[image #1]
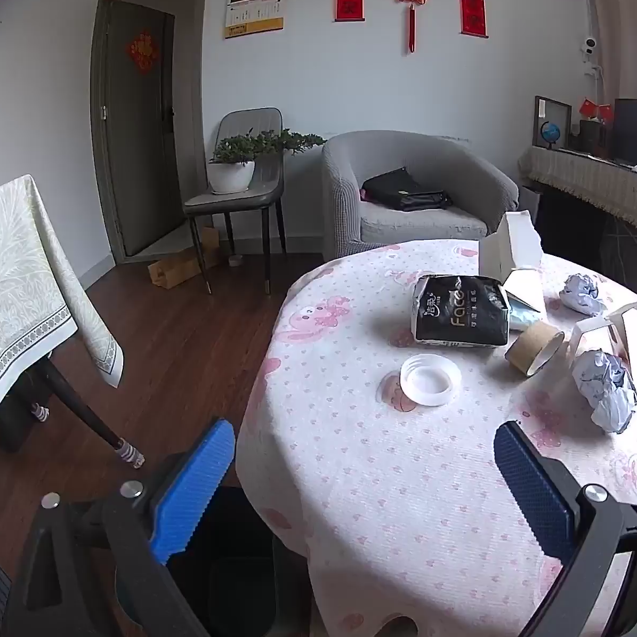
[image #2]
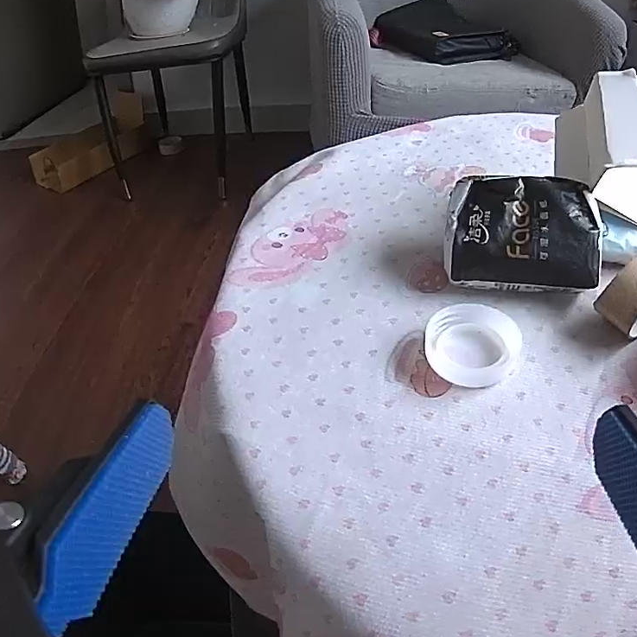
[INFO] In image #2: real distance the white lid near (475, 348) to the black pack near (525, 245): 57 mm
